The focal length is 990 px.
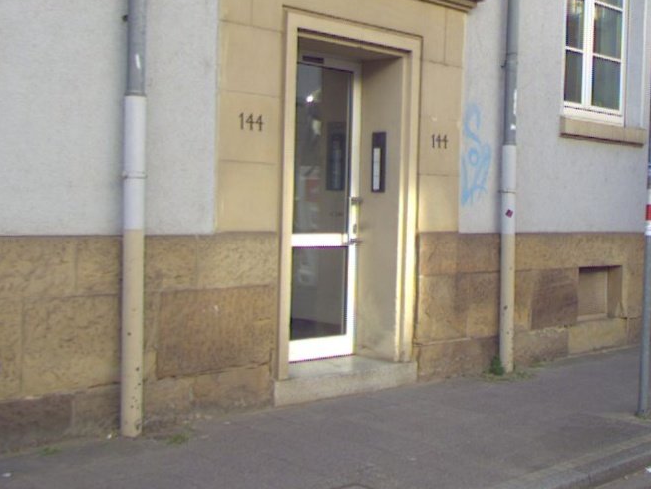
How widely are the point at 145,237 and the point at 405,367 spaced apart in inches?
98.7

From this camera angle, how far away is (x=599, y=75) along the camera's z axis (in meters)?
9.69

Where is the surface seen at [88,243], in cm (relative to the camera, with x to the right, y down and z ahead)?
(-128, -1, 546)

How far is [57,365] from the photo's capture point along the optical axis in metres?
5.36

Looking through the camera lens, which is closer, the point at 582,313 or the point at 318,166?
the point at 318,166

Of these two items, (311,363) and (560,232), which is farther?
(560,232)

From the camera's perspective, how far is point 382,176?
7.39m

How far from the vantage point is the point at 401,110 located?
727 centimetres

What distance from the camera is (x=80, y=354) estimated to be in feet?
17.9

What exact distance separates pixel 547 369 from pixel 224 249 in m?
3.33

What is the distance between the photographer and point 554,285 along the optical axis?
8.63 m

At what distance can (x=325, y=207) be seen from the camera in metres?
8.57

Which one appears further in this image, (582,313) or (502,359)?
(582,313)

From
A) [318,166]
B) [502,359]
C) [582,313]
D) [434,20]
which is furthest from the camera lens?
[582,313]

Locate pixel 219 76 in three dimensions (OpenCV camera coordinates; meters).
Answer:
(-0.64, -0.99, 6.05)

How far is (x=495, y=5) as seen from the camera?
7930mm

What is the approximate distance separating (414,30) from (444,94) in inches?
21.6

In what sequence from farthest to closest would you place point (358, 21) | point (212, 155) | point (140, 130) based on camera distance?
point (358, 21), point (212, 155), point (140, 130)

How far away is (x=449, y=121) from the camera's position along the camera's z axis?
7.55 meters

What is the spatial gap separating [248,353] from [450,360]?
6.62 feet

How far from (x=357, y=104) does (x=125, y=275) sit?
8.73 ft

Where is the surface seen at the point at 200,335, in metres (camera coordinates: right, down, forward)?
(-0.74, 0.53, 6.02)

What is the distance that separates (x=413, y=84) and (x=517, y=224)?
1738mm
